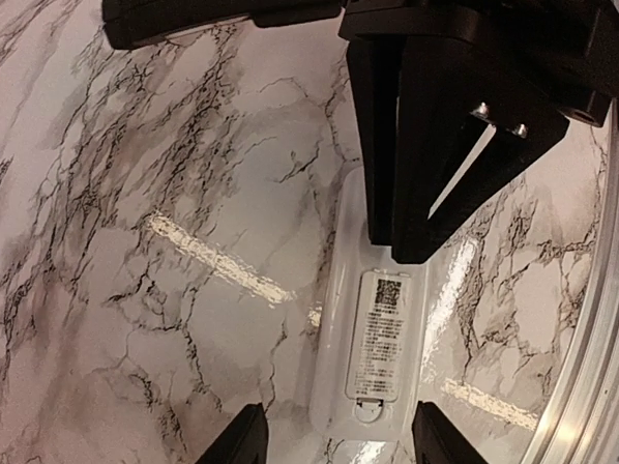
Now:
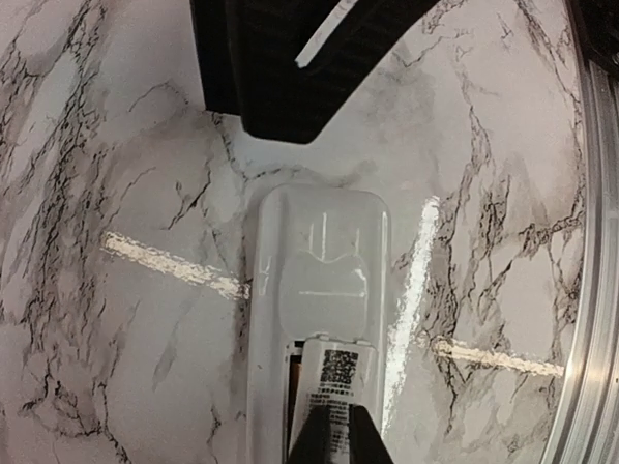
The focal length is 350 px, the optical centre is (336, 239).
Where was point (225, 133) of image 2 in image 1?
[333, 124]
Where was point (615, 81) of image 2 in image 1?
out of view
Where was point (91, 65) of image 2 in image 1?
[229, 49]
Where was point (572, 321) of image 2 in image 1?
[573, 326]
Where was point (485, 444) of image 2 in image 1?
[487, 409]
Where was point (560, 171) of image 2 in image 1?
[579, 205]
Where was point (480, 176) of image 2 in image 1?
[514, 195]
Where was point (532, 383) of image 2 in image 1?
[532, 367]
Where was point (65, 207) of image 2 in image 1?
[195, 149]
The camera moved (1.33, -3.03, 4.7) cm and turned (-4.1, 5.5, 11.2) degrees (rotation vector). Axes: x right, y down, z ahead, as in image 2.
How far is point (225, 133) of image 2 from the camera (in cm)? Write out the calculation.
In image 1: (333, 124)
Lens distortion: too large to triangulate
Depth ~ 13.9 cm
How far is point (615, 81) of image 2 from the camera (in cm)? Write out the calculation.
In image 1: out of view, so can't triangulate
Depth ~ 20.6 cm
